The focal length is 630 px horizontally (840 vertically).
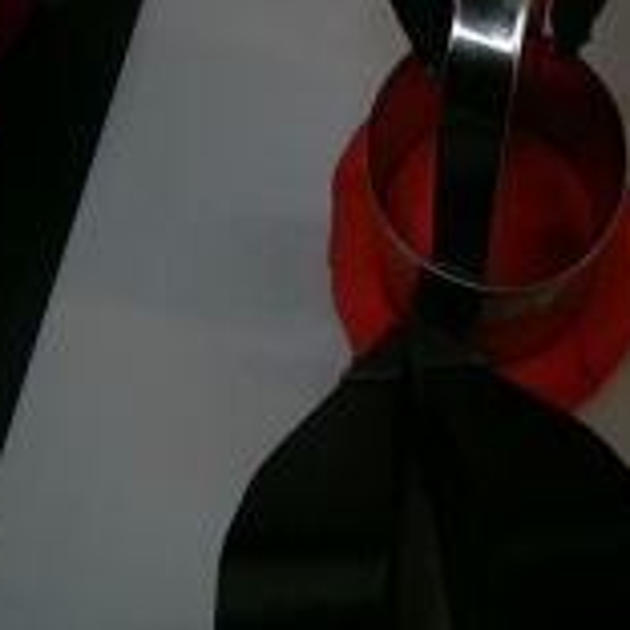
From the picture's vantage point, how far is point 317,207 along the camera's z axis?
0.170m

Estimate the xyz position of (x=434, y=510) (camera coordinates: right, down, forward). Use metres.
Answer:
(0.023, 0.028, 0.121)

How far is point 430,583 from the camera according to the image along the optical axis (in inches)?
5.13

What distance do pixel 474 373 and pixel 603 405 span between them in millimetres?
47

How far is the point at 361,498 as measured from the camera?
81mm

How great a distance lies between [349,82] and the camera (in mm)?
182

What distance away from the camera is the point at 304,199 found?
17.1 cm

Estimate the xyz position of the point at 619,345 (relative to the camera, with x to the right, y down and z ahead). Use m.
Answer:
(0.067, 0.005, 0.133)

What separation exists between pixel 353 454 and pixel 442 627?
5.2cm

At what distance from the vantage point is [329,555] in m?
0.074

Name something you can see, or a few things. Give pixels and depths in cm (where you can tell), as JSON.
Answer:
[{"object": "round metal cutter", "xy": [510, 175]}, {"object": "white cutting board", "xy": [220, 264]}, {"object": "flat red dough disc", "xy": [615, 296], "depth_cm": 13.5}]

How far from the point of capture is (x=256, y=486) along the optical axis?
0.086 m

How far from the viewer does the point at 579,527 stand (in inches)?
2.80
